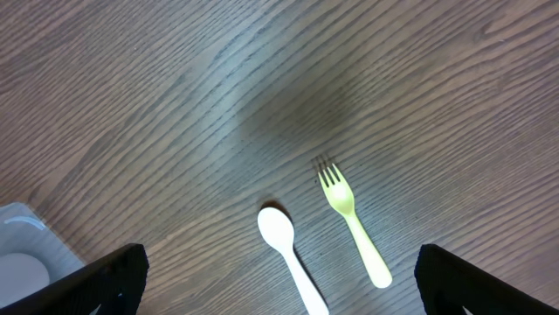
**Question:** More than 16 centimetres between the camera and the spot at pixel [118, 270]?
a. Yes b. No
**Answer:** b.

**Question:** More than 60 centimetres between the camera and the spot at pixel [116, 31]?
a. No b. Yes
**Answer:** a.

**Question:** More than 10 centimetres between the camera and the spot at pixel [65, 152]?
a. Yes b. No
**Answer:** a.

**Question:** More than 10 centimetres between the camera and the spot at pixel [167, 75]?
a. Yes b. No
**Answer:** a.

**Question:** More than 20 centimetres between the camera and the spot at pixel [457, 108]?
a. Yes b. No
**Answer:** a.

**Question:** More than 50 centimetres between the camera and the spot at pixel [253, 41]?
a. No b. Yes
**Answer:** a.

